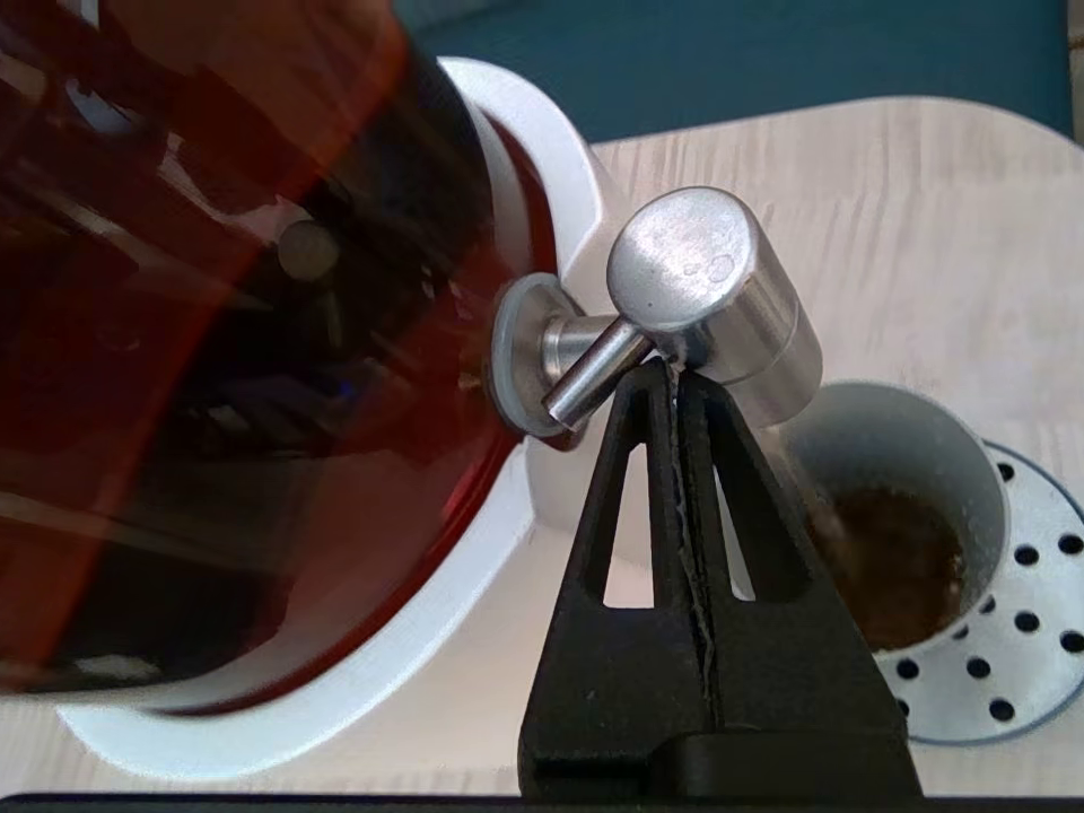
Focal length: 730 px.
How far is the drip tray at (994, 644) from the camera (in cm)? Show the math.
True size ≈ 10.0 cm
Edge pixels: (943, 743), (1071, 498)
Apparent size = sqrt((1071 - 943)^2 + (743 - 498)^2) = 276 px
Distance from the camera = focal length * true size / apparent size = 730 * 10.0 / 276 = 26.4 cm
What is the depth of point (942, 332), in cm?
35.4
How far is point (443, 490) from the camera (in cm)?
14.4
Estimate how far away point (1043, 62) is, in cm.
69.2
